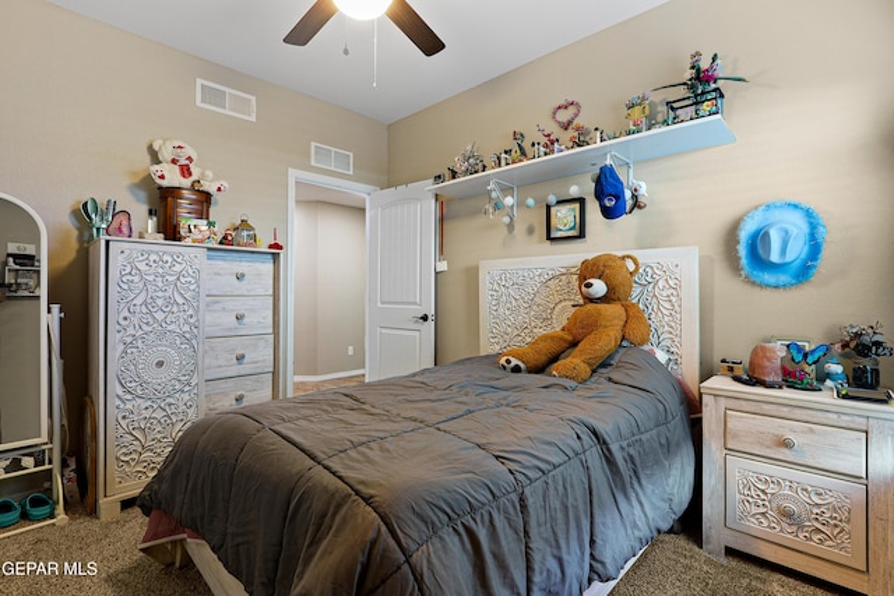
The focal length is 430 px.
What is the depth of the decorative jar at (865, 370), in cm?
169.3
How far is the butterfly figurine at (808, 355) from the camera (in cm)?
185.5
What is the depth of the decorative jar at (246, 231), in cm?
290.2
